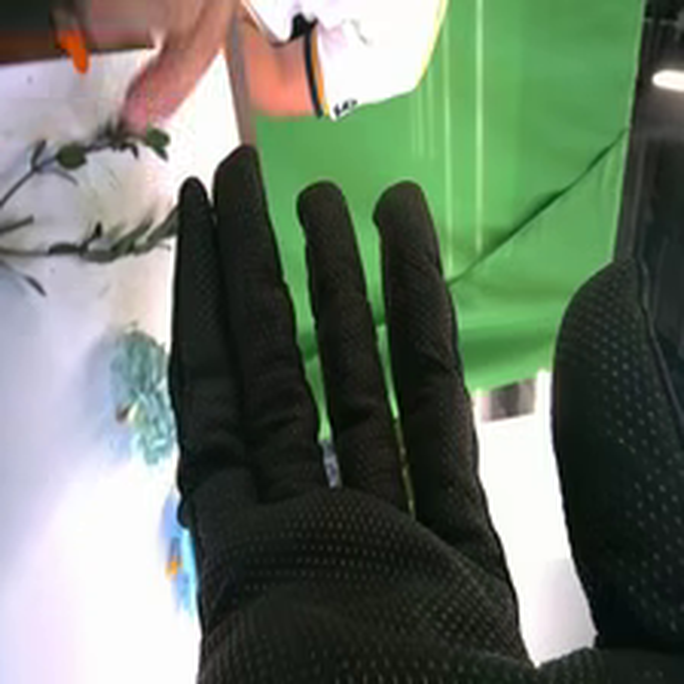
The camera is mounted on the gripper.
<question>Find the distance between point column 487, row 410 and the camera. (in m)</question>
<answer>2.93</answer>
<question>Report the depth value at point column 56, row 123. (in m)</question>
<answer>0.17</answer>
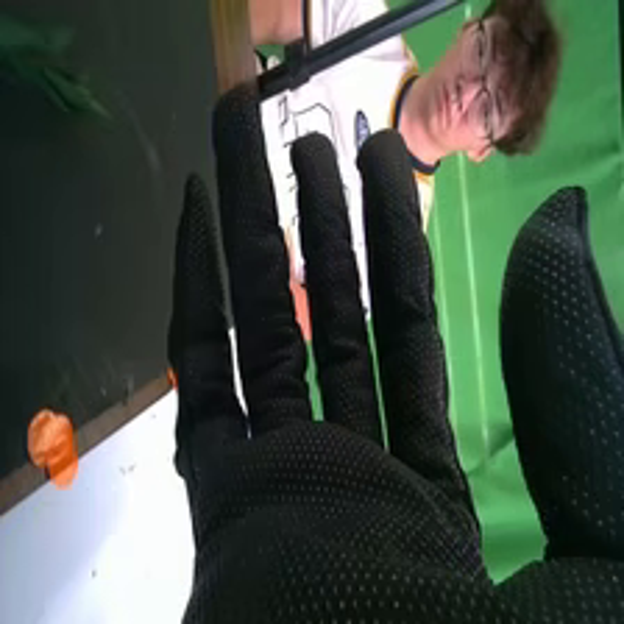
<question>Find the distance between point column 26, row 430 and the camera. (in m)</question>
<answer>0.12</answer>
<question>Report the depth value at point column 474, row 438. (in m)</question>
<answer>1.22</answer>
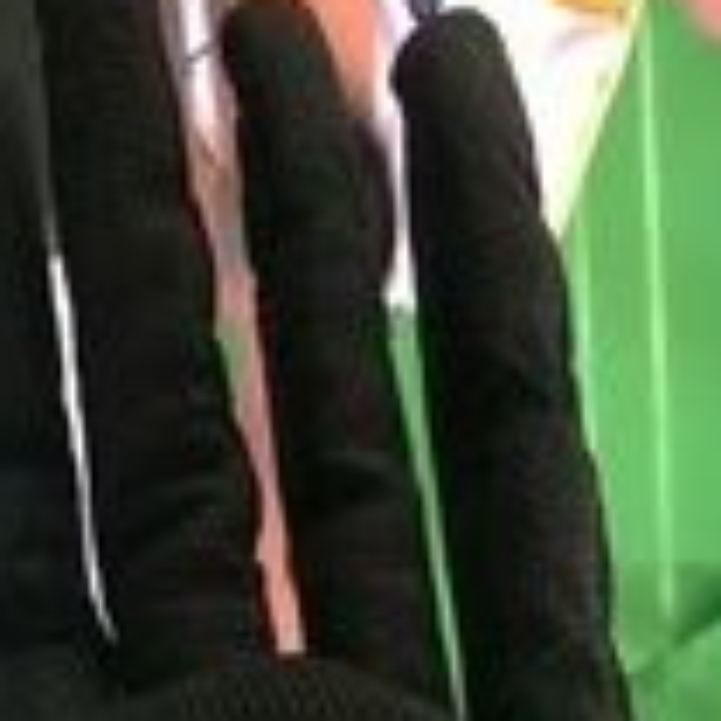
<question>Find the distance between point column 682, row 384 and the camera. (in m)</question>
<answer>1.30</answer>
<question>Report the depth value at point column 627, row 613. (in m)</question>
<answer>1.32</answer>
